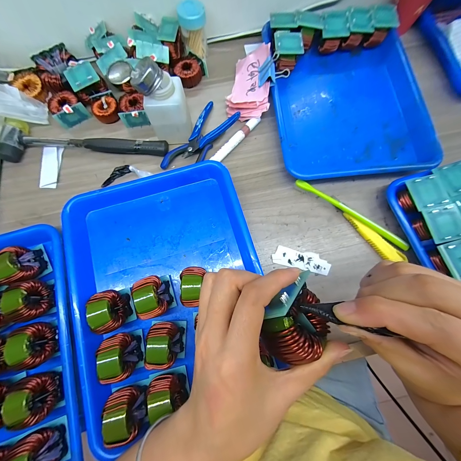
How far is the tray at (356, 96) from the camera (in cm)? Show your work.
Endpoints: (274, 109), (428, 109)
Actual size ≈ 26.5 cm
Size in pixels = 428 - 274 = 154 px
Focal length ≈ 200 px
Distance from the camera = focal length · actual size / size in pixels = 200 · 26.5 / 154 = 34.4 cm
